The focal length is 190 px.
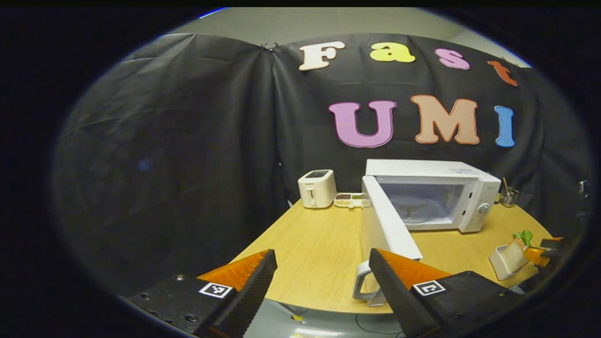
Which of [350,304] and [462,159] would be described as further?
[462,159]

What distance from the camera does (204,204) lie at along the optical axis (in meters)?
0.631

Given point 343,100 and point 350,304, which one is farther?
point 343,100

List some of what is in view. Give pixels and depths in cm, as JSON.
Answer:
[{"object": "open microwave oven door", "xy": [386, 225], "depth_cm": 22.8}]

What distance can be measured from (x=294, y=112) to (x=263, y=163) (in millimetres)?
329

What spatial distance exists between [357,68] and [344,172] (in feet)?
1.960

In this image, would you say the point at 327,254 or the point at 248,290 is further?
the point at 327,254

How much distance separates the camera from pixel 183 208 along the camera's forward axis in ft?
1.825

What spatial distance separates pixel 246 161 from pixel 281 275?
57.4 cm

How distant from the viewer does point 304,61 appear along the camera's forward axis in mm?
791

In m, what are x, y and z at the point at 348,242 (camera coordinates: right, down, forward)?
(0.148, 0.264, 0.520)

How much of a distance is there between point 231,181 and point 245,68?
62.6cm

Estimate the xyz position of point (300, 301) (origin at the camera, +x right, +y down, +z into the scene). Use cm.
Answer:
(-1.2, 32.8, 30.1)

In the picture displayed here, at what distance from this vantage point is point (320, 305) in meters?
0.283

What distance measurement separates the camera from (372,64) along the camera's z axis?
2.253ft

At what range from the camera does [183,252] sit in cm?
52.2

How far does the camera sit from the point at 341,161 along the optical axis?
2.923ft

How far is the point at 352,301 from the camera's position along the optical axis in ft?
0.914
